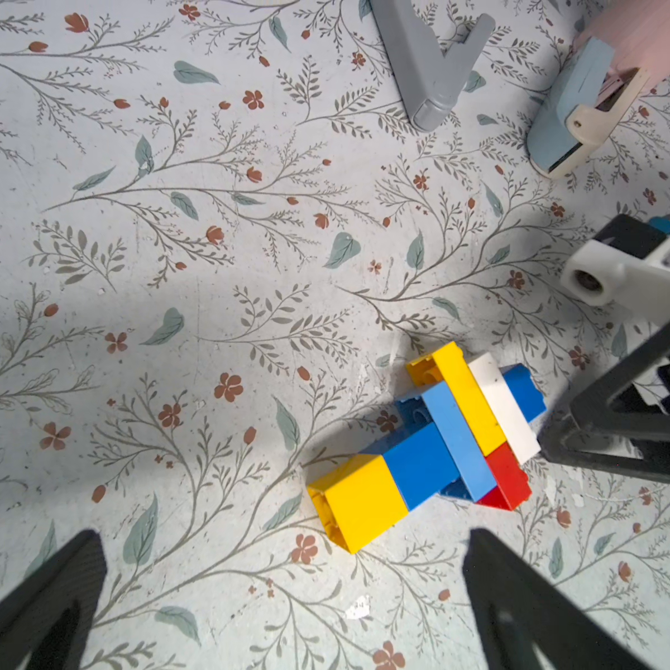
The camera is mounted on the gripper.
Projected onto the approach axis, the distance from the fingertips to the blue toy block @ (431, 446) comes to 9.7 cm.
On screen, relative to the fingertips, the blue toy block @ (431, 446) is higher.
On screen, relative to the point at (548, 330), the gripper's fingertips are lower.
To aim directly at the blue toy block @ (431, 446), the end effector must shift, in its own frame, down.
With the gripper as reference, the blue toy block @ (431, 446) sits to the right.
